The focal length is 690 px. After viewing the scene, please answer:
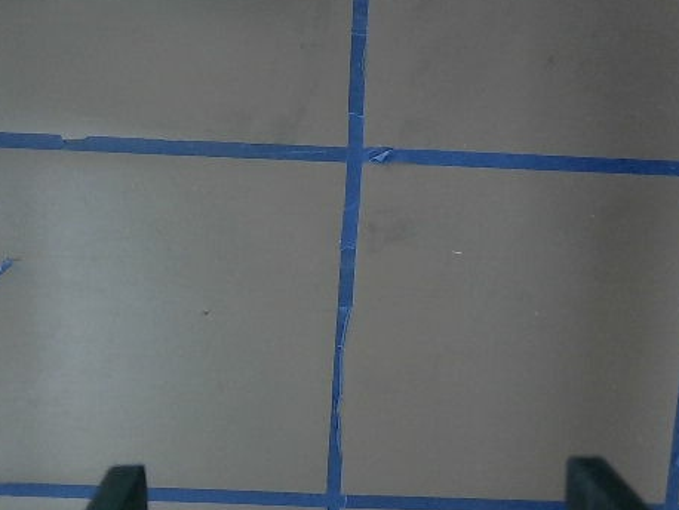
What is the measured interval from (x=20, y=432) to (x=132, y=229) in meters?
0.159

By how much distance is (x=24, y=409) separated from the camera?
1.494 ft

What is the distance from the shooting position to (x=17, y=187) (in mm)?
433

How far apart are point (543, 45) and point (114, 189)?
0.956 ft

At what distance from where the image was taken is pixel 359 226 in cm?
45.4

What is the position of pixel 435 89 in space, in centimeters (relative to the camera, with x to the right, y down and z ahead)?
(6.1, -10.7, 44.5)

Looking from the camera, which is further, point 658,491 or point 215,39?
point 658,491

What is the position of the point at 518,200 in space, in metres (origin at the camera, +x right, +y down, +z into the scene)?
(0.117, -0.036, 0.460)

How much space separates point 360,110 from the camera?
1.453ft

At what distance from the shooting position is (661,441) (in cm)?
49.4

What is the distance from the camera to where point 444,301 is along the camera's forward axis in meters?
0.467

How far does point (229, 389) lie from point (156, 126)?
0.181 metres

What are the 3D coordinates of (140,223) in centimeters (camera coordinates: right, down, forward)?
(-13.0, -2.1, 44.3)

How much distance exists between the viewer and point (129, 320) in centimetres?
45.2

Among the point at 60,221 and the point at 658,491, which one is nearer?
the point at 60,221

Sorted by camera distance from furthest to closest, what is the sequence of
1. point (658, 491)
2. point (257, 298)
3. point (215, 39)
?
1. point (658, 491)
2. point (257, 298)
3. point (215, 39)

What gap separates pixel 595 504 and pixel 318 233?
0.329m

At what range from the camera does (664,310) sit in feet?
1.573

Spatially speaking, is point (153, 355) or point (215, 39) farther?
point (153, 355)

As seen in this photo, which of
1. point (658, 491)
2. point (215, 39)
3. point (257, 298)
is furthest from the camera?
point (658, 491)

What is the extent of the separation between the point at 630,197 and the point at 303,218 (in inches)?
8.55

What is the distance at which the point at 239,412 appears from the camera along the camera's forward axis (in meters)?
0.467

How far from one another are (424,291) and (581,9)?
207 millimetres
